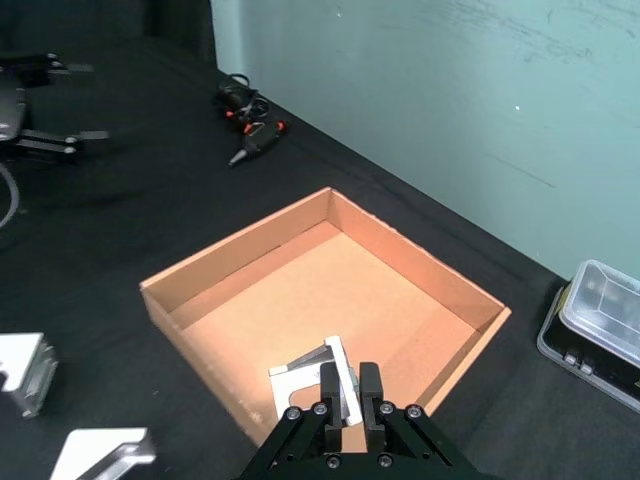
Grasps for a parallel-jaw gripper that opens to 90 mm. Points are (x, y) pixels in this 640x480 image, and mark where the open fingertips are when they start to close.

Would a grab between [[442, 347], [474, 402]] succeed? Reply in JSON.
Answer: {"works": false, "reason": "off_balance"}

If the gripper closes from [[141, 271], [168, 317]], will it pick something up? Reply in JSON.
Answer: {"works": false, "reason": "off_balance"}

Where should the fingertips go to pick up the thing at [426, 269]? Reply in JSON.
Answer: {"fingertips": [[187, 402], [234, 368]]}

